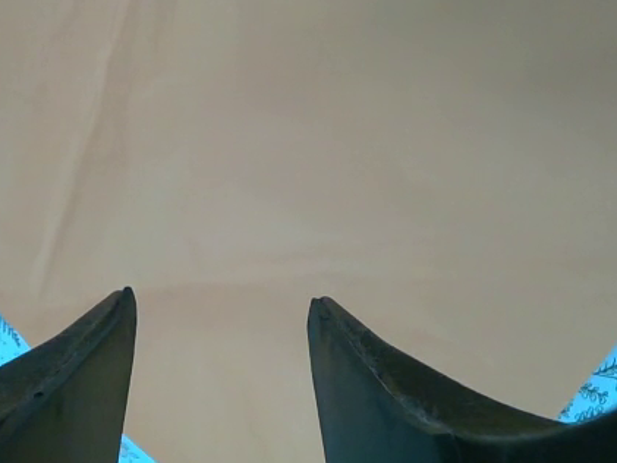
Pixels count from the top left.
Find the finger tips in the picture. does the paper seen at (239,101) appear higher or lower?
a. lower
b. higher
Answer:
b
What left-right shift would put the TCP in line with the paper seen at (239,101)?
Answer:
right: 0.7 cm
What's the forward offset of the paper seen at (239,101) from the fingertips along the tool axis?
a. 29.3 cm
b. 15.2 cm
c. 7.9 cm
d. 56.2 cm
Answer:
b
